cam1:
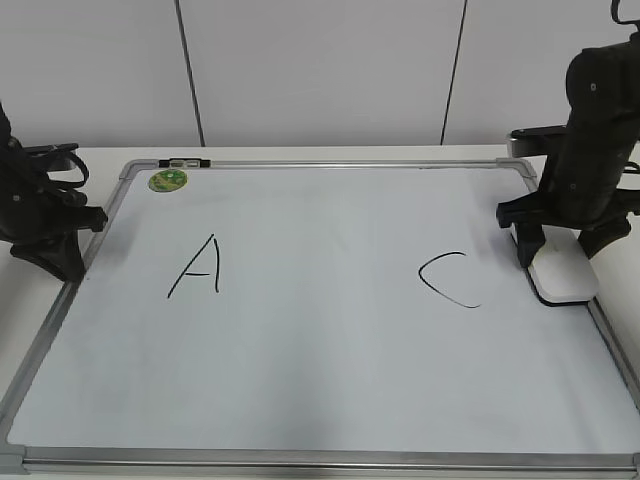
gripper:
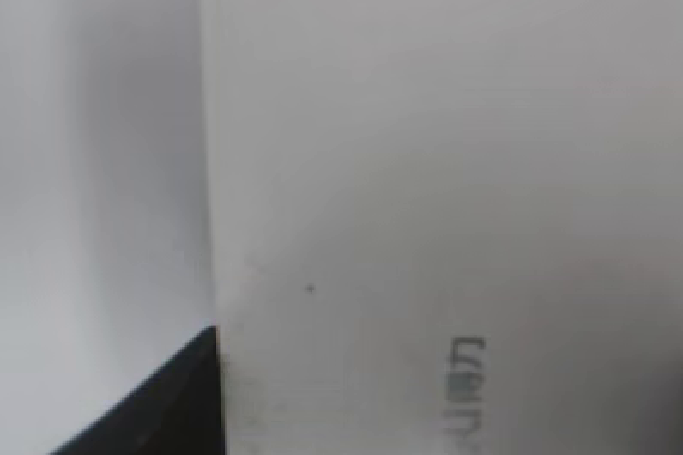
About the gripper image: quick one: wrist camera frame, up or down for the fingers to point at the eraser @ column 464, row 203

up

